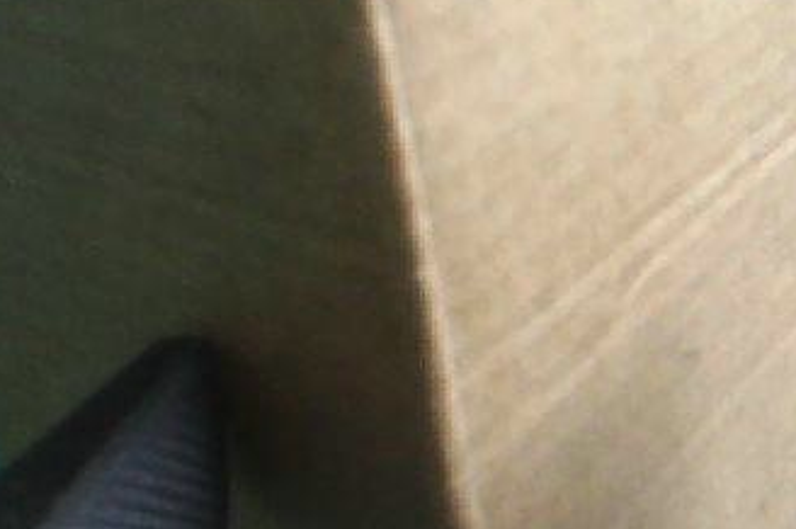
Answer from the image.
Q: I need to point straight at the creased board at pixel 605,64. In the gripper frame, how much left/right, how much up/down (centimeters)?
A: Right: 0.7 centimeters; up: 3.3 centimeters
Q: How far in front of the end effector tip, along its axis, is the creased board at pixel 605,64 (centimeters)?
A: Roughly 1.2 centimeters
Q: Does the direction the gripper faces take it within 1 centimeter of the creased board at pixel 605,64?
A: No
